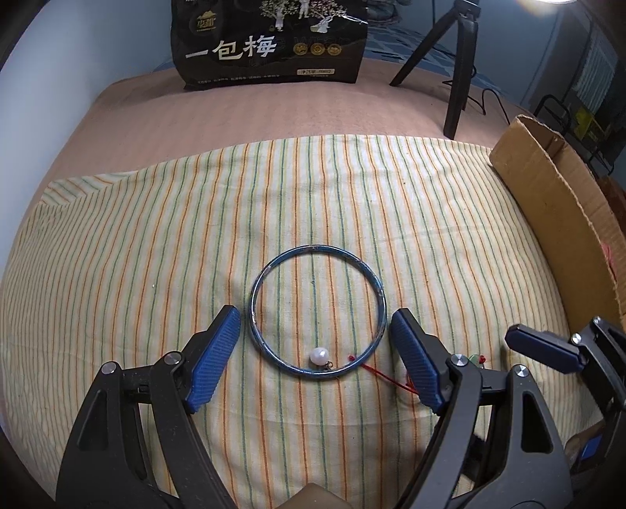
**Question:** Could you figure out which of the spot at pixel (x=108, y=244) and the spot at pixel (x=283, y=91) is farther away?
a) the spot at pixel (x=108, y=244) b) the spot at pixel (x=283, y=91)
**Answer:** b)

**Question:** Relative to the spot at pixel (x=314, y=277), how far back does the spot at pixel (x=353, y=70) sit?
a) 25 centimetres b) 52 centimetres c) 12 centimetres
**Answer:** c)

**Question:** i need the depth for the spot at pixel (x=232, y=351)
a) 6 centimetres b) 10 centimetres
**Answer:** b)

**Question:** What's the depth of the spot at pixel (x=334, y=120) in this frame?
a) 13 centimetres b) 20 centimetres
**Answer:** b)

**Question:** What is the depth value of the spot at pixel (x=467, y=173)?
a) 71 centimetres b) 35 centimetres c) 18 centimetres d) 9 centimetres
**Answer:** c)

